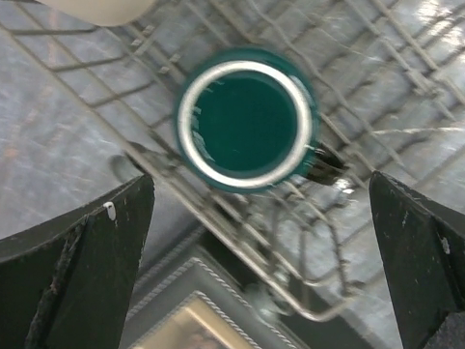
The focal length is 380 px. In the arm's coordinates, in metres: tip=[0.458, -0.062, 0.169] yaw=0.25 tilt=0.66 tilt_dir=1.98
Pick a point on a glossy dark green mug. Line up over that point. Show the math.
Glossy dark green mug: pixel (247, 116)
Spot straight below the gripper: (276, 141)
Error right in the image ≈ -0.016 m
Error up in the image ≈ 0.013 m
Image right, in the arm's axes = (cos(yaw), sin(yaw)) = (cos(0.25), sin(0.25)) = (0.969, 0.247)
Image up, in the arm's axes = (-sin(yaw), cos(yaw)) = (-0.247, 0.969)
Move = error right · image right + error up · image up = -0.016 · (0.969, 0.247) + 0.013 · (-0.247, 0.969) = (-0.019, 0.009) m
Goal = tip + move = (0.458, -0.062) + (-0.019, 0.009) = (0.439, -0.053) m
Distance to move = √((-0.019)² + 0.009²) = 0.021 m
Lined up to begin with (within 0.02 m)? 0.021 ≥ 0.02, so no
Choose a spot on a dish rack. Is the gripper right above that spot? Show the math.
Dish rack: pixel (404, 8)
Spot straight below the gripper: (276, 141)
Error right in the image ≈ 0.084 m
Error up in the image ≈ 0.078 m
Image right, in the arm's axes = (cos(yaw), sin(yaw)) = (cos(0.25), sin(0.25)) = (0.969, 0.247)
Image up, in the arm's axes = (-sin(yaw), cos(yaw)) = (-0.247, 0.969)
Move = error right · image right + error up · image up = 0.084 · (0.969, 0.247) + 0.078 · (-0.247, 0.969) = (0.062, 0.096) m
Goal = tip + move = (0.458, -0.062) + (0.062, 0.096) = (0.520, 0.034) m
Distance to move = √(0.062² + 0.096²) = 0.114 m
Lined up (within 0.02 m)? 0.114 ≥ 0.02, so no
